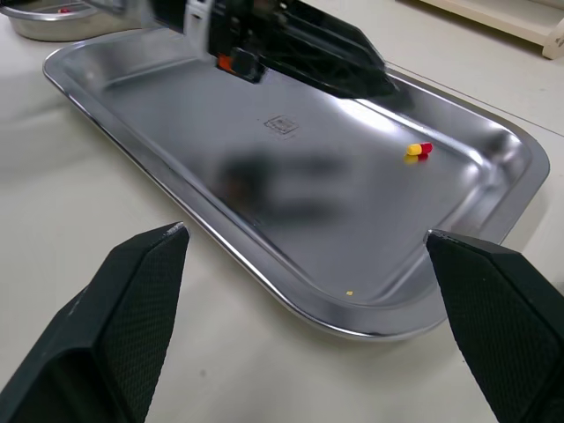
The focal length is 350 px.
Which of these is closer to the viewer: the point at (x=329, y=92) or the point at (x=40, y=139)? the point at (x=329, y=92)
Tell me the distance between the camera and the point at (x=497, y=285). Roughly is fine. approx. 7 centimetres
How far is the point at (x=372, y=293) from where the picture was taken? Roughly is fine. approx. 16 centimetres
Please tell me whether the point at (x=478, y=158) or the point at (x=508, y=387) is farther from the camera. the point at (x=478, y=158)
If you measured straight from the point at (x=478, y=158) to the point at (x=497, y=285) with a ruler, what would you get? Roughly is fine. approx. 20 centimetres
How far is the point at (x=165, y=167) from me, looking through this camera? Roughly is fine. approx. 18 centimetres
